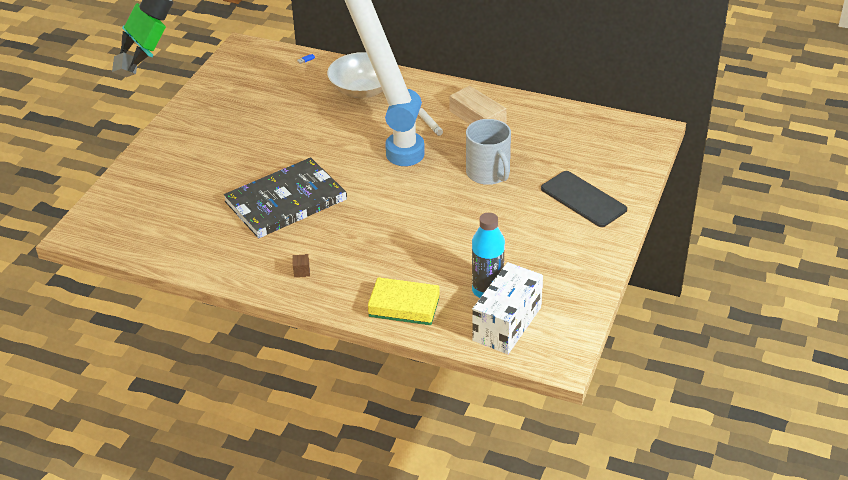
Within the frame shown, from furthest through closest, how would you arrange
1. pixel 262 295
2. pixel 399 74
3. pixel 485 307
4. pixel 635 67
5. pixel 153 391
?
pixel 153 391 → pixel 635 67 → pixel 399 74 → pixel 262 295 → pixel 485 307

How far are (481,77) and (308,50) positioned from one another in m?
0.47

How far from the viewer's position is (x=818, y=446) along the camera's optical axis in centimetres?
277.1

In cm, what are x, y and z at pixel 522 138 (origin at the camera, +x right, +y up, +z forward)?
(19.1, 19.7, 240.5)

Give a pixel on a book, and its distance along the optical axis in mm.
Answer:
[284,197], 2258 mm

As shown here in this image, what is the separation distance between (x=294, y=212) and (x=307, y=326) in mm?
258

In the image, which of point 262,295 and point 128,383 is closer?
point 262,295

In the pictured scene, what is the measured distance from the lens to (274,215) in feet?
7.29

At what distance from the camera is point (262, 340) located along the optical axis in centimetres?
305.0

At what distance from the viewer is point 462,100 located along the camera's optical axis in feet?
7.99

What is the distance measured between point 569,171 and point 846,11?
2.11 meters

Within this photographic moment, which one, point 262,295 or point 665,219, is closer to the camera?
point 262,295

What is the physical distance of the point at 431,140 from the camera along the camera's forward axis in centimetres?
240.6

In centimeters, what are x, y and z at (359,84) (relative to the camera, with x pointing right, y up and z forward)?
(-13.2, 31.9, 254.6)

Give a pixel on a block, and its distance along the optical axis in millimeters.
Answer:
(475, 106), 2419 millimeters

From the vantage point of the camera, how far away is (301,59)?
2.62 metres

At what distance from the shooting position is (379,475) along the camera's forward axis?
2735 millimetres

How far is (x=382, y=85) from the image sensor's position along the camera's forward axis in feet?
7.38

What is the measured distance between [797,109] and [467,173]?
1768 millimetres
